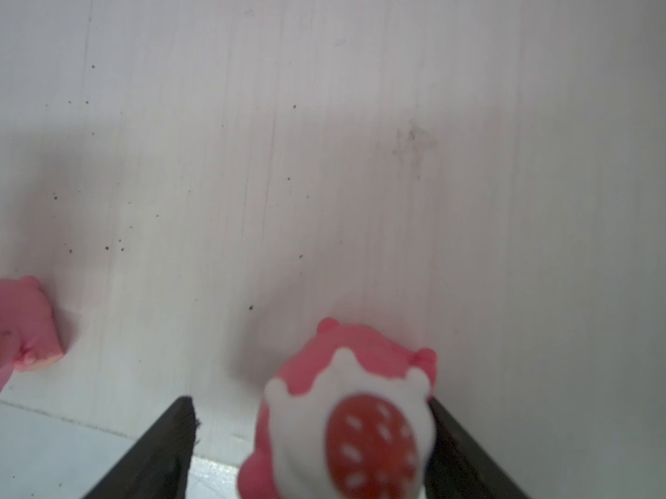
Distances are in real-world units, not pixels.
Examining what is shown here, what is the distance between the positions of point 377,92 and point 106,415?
0.486 ft

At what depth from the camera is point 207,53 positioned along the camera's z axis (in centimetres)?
11.1

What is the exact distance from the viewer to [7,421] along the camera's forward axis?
194mm

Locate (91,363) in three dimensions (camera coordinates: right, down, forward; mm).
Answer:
(-95, 42, 115)

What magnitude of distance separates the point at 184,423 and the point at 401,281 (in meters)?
0.076

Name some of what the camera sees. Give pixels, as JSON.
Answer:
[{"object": "red-pink figurine", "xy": [350, 431]}]

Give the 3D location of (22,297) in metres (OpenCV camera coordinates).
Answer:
(-0.116, 0.017, 0.106)

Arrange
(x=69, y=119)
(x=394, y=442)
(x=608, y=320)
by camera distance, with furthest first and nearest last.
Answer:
(x=69, y=119), (x=608, y=320), (x=394, y=442)

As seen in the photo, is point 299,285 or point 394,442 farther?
point 299,285

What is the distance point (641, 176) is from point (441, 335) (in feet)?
0.225

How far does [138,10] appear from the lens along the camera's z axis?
0.378ft

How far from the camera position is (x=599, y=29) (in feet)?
0.318

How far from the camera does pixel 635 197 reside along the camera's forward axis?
9.5 cm

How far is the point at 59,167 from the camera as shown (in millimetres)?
118

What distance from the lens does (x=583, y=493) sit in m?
0.096

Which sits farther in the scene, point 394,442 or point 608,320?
point 608,320

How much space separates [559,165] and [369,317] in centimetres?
7.0

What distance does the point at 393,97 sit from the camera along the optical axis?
103mm
